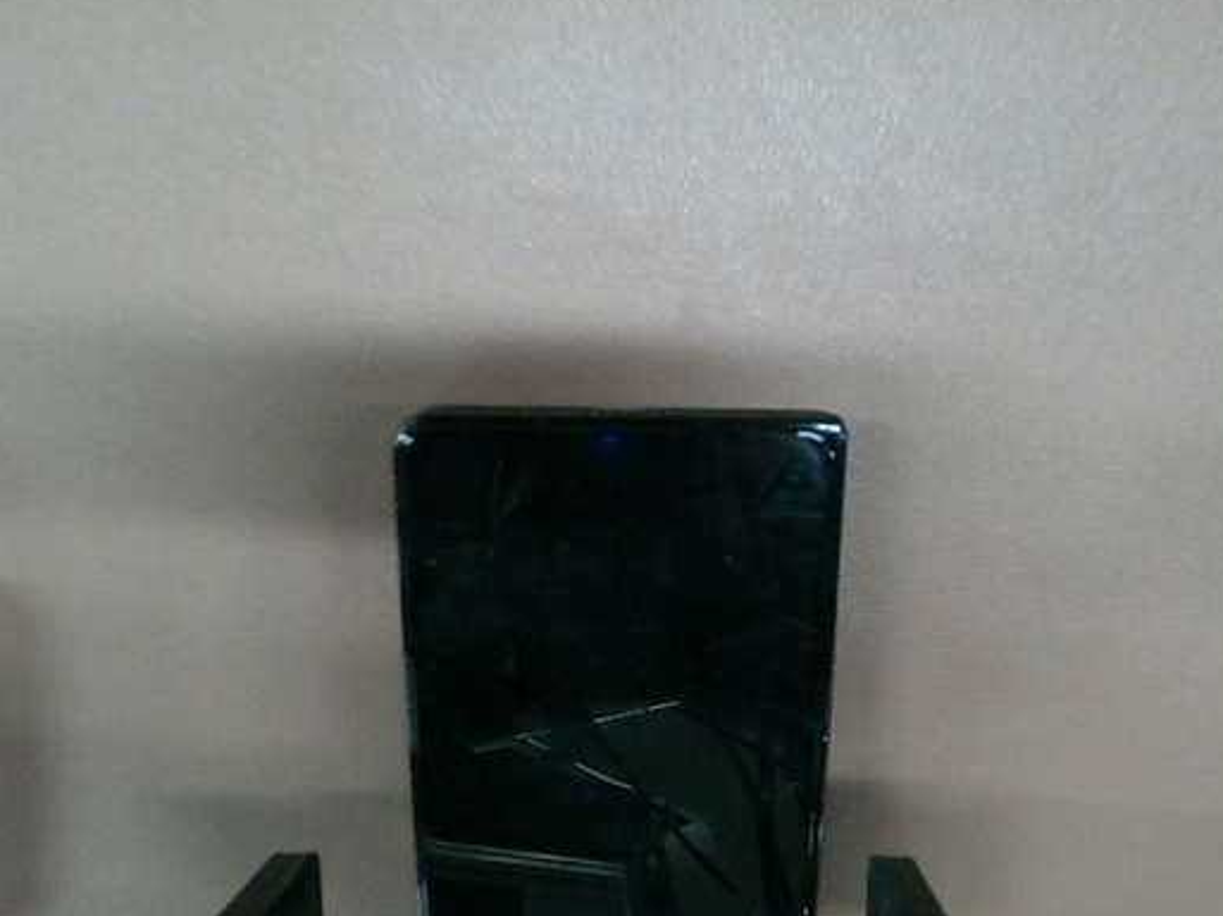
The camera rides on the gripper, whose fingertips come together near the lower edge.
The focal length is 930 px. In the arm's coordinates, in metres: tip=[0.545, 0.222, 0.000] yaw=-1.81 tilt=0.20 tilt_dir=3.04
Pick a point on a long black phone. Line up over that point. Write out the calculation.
Long black phone: pixel (623, 571)
Going straight down, the gripper lands at: (595, 877)
Error right in the picture ≈ 0.006 m
Error up in the picture ≈ 0.059 m
Picture right, in the arm's axes = (cos(yaw), sin(yaw)) = (cos(-1.81), sin(-1.81)) = (-0.237, -0.972)
Picture up, in the arm's axes = (-sin(yaw), cos(yaw)) = (0.972, -0.237)
Move = error right * picture right + error up * picture up = 0.006 * (-0.237, -0.972) + 0.059 * (0.972, -0.237) = (0.056, -0.020) m
Target = tip + move = (0.545, 0.222) + (0.056, -0.020) = (0.601, 0.202) m
Distance to move = sqrt(0.056^2 + (-0.020)^2) = 0.059 m
Lined up before the move (within 0.02 m)? 0.059 >= 0.02, so no
